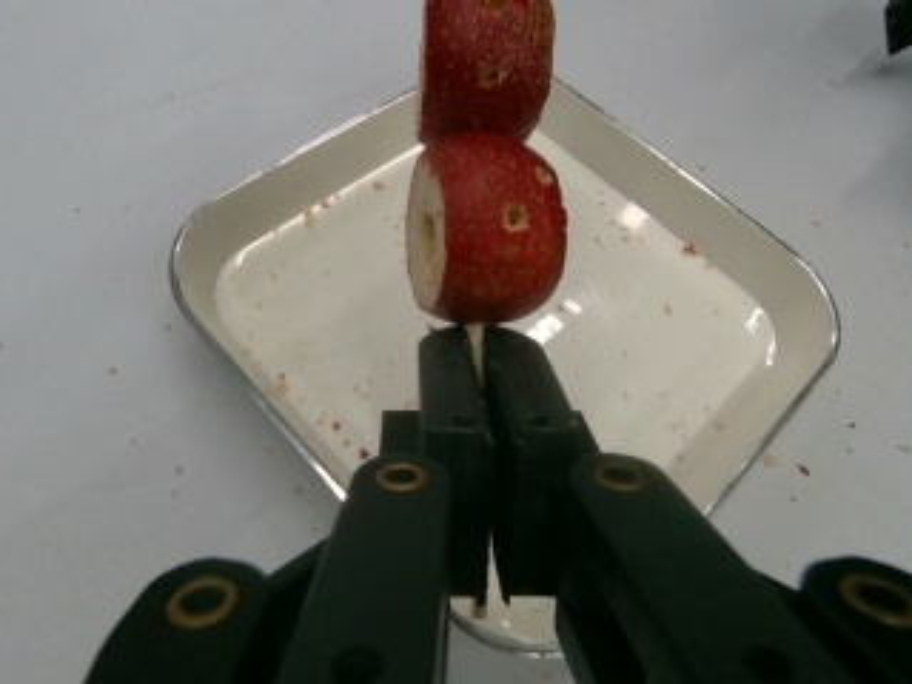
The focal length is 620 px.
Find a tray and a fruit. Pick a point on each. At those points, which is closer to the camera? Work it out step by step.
Tray: at (685, 326), depth ≈ 18.9 cm
Fruit: at (483, 206), depth ≈ 8.7 cm
Depths: 8.7 < 18.9
Closer: fruit
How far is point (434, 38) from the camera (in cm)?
9.4
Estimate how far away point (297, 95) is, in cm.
22.7
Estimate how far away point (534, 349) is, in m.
0.095
